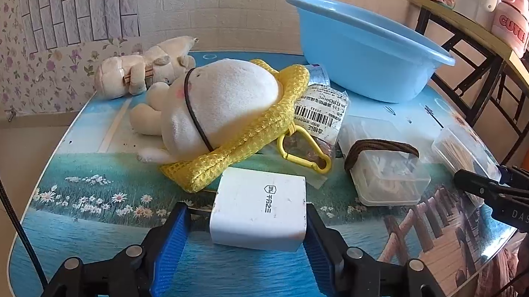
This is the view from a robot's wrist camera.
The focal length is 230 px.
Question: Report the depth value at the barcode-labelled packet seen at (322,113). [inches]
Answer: 6.2in

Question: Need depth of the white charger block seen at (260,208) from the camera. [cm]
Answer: 10.3cm

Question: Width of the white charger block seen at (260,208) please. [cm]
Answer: 4.4cm

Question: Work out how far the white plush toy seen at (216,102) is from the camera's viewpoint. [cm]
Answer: 11.9cm

